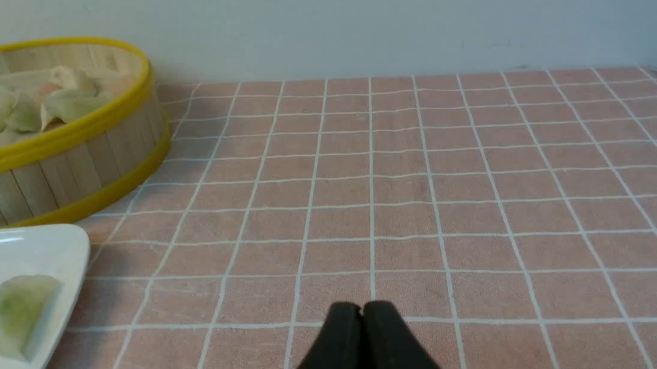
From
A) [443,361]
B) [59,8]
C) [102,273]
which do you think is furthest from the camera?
[59,8]

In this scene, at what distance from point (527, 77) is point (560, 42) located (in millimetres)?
48

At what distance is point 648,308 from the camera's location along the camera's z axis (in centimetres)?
30.7

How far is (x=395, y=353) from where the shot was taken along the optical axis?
9.0cm

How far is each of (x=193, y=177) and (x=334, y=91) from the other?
0.197 metres

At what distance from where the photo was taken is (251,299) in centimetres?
34.1

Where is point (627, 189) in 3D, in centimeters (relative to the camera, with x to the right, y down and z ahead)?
(22.3, 0.4, 40.2)

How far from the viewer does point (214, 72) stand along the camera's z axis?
0.627 m

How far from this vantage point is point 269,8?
22.83 inches

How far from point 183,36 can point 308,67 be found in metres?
0.139

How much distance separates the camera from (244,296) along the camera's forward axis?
0.343 m

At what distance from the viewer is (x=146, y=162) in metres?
0.470

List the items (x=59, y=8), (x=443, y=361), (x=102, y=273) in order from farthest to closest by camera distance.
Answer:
1. (x=59, y=8)
2. (x=102, y=273)
3. (x=443, y=361)

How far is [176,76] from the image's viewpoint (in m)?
0.634

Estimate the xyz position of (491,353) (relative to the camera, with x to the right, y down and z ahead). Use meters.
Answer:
(0.088, 0.092, 0.291)

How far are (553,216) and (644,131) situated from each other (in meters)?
0.160

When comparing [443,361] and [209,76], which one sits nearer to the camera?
[443,361]

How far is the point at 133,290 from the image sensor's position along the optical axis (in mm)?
356

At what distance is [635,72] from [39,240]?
0.575 meters

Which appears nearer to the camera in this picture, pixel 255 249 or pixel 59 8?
pixel 255 249

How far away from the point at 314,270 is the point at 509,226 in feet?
0.463

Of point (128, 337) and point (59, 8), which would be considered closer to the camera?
point (128, 337)

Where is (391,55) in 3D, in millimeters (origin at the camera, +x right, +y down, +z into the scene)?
(69, -141, 597)
